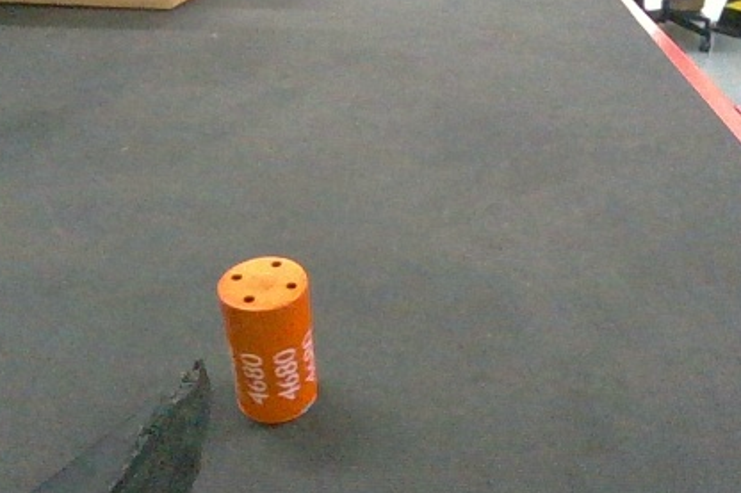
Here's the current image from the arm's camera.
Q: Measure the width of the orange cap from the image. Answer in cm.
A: 4.2 centimetres
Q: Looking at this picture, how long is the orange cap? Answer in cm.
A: 9.0 centimetres
